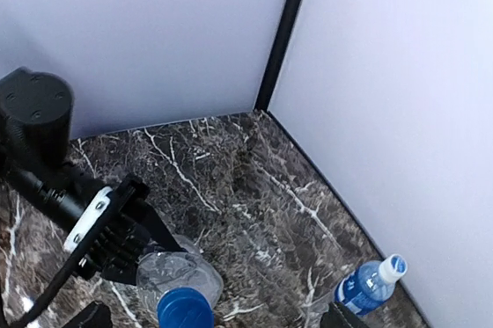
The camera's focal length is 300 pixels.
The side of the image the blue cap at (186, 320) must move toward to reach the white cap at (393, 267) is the right.
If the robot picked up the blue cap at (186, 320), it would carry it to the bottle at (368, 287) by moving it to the right in the frame.
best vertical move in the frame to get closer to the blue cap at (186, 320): down
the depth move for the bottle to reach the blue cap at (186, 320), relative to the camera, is closer
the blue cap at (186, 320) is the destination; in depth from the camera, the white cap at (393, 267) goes closer
